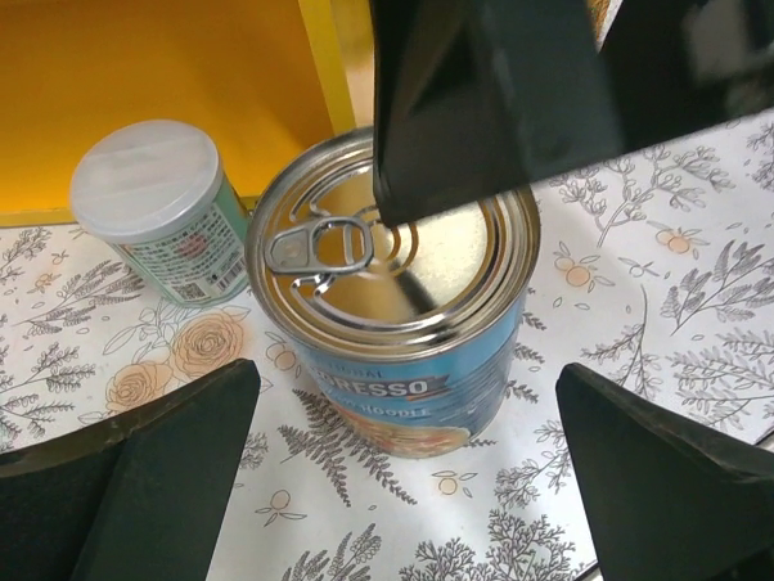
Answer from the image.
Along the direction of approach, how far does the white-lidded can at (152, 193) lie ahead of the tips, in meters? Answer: 0.099
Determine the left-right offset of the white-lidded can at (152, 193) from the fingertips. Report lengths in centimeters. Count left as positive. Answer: 11.0
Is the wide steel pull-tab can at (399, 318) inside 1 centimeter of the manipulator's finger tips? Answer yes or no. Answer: No.
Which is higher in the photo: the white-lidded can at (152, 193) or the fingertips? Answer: The white-lidded can at (152, 193).
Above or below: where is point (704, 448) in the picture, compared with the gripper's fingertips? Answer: Below.
